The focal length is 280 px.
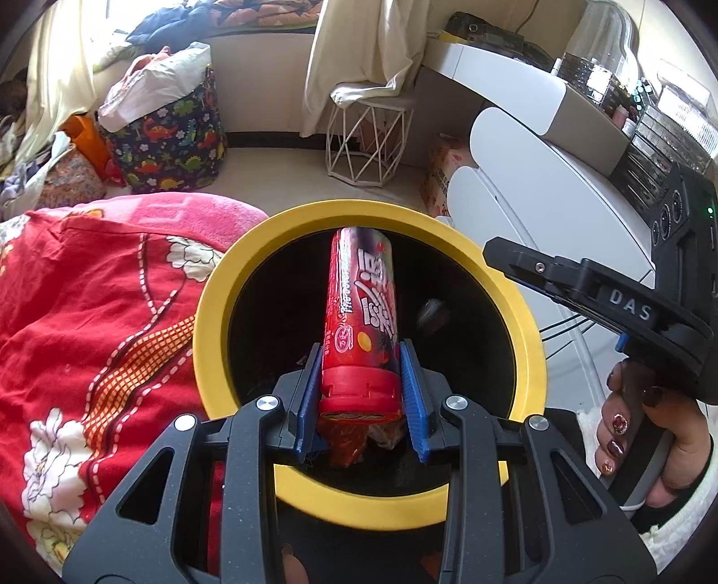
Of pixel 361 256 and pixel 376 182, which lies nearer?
pixel 361 256

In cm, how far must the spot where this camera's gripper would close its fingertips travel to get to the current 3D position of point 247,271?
11.3

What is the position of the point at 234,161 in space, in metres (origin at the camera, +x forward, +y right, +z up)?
(1.145, -0.603, 0.599)

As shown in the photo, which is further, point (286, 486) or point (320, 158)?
point (320, 158)

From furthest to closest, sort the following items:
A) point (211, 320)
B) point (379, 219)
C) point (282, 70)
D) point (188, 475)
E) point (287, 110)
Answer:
point (287, 110), point (282, 70), point (379, 219), point (211, 320), point (188, 475)

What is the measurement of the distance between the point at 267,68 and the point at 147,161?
0.666m

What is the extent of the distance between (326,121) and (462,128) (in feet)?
2.291

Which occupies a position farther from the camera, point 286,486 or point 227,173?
point 227,173

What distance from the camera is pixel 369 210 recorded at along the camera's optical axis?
26.1cm

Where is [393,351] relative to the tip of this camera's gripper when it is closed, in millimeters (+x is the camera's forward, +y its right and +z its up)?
(-23, 14, 9)

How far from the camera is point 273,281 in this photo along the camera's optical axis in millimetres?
225

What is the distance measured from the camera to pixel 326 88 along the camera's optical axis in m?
0.926

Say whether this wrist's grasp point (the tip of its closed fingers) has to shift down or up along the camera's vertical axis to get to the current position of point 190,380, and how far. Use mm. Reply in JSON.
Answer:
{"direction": "down", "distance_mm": 30}

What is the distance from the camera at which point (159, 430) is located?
0.125m

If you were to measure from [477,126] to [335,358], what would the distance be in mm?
756

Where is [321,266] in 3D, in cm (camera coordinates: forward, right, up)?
(26.2, -3.5, 1.9)

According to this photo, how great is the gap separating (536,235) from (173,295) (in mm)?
566

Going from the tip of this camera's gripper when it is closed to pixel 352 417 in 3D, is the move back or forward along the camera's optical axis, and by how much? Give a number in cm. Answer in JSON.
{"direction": "back", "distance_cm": 3.3}

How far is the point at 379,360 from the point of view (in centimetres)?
10.1

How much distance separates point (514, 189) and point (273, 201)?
874 mm

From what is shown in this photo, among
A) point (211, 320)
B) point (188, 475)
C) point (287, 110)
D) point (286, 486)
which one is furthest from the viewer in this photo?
point (287, 110)

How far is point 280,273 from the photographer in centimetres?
23.0

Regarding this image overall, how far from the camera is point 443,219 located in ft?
2.716

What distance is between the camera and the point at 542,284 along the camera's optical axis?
118 millimetres

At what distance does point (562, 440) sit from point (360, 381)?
72mm

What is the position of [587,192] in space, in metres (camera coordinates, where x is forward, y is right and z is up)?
(0.318, 0.376, 0.154)

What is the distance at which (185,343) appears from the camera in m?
0.166
